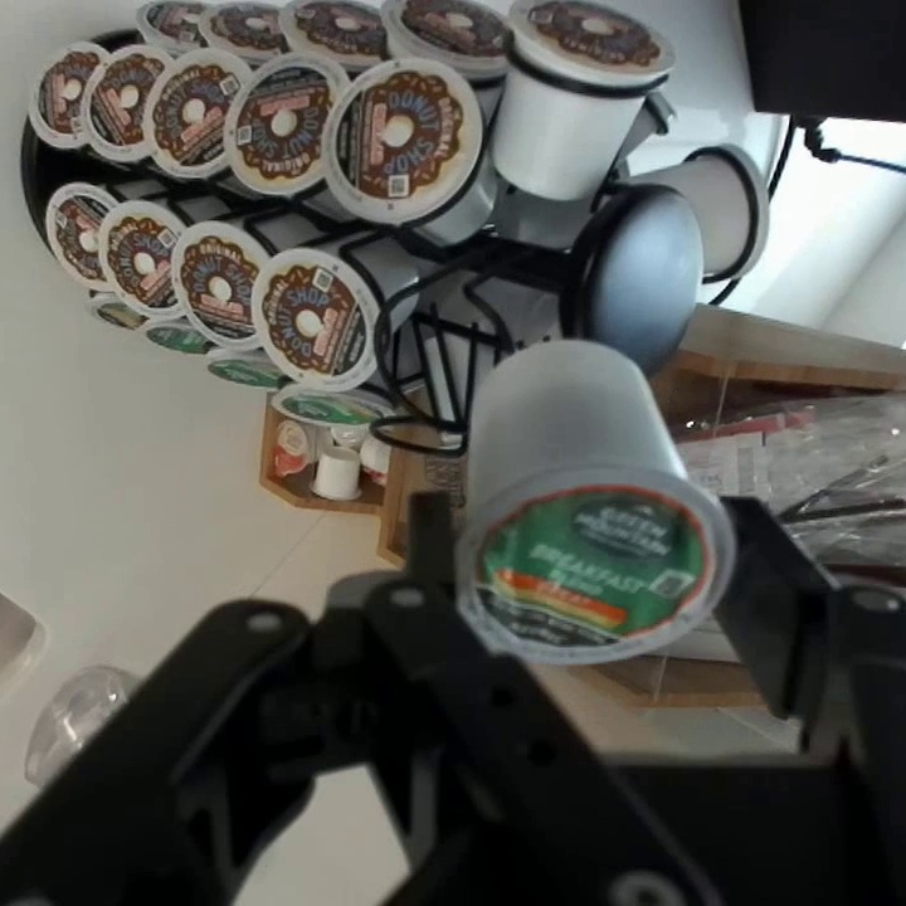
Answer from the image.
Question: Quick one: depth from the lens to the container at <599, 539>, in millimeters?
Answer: 145 mm

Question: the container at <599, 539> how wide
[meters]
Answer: 0.038 m

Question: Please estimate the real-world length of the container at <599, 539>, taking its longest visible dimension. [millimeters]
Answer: 61 mm

